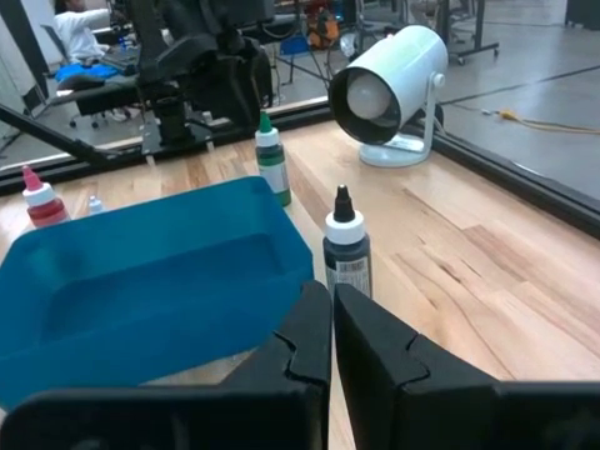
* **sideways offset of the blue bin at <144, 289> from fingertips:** left: 15.9 cm
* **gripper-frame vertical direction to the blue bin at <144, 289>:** down
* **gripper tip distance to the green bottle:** 38.6 cm
